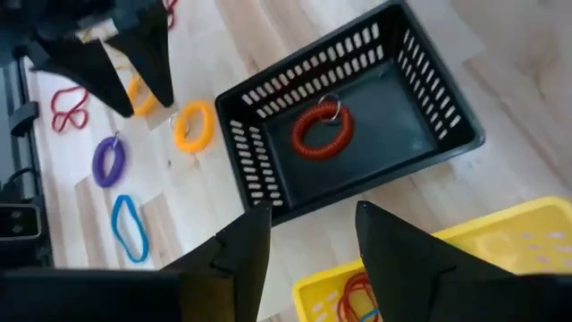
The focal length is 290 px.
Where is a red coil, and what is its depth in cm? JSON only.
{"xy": [323, 111], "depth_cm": 24.6}
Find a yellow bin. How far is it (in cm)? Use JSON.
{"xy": [519, 237], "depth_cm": 18.4}
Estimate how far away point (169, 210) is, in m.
0.30
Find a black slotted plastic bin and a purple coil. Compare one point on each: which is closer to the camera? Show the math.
Black slotted plastic bin: at (374, 63), depth ≈ 23.5 cm
Purple coil: at (112, 144), depth ≈ 33.9 cm
Compare the depths: 23.5 < 33.9
Answer: black slotted plastic bin
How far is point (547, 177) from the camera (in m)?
0.19
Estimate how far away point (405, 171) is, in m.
0.17
